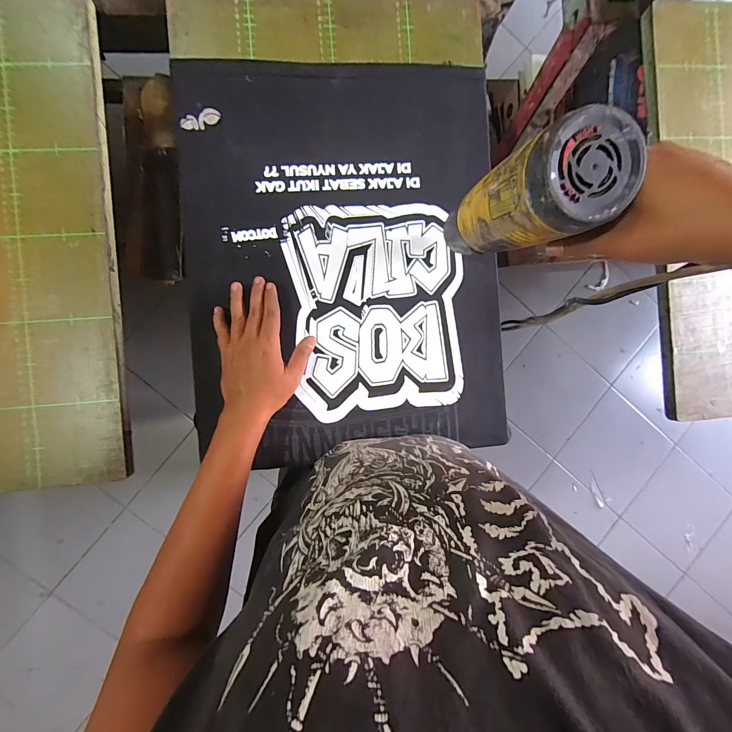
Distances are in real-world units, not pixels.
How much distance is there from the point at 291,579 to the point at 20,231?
1.651ft

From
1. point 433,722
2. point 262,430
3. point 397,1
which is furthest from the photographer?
point 397,1

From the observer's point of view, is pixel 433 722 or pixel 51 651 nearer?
pixel 433 722

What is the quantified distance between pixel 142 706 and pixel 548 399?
1529 mm

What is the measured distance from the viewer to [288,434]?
17.61 inches

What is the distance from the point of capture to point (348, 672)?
0.564ft

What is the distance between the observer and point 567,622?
18.3cm

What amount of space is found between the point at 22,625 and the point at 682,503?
2.595m

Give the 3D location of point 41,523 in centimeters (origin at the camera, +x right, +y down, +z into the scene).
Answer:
(-119.3, 57.8, 127.7)

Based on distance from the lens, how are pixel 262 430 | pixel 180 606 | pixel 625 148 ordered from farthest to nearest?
pixel 262 430 → pixel 180 606 → pixel 625 148

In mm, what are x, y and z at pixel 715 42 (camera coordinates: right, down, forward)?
(501, -464, 497)

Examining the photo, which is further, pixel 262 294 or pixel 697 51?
pixel 697 51

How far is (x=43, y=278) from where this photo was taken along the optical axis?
0.422 meters

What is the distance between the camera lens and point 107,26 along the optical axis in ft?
1.547

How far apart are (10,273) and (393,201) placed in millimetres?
474

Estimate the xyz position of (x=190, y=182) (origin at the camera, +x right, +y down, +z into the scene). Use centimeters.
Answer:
(-22.0, -23.0, 43.5)

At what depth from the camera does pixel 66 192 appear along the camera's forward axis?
1.365 ft

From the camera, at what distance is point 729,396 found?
495 millimetres

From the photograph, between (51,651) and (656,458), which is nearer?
(51,651)

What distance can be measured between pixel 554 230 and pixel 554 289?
1293 millimetres

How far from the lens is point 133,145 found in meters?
1.015

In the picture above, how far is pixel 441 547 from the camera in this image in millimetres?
245

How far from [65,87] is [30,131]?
0.067 m
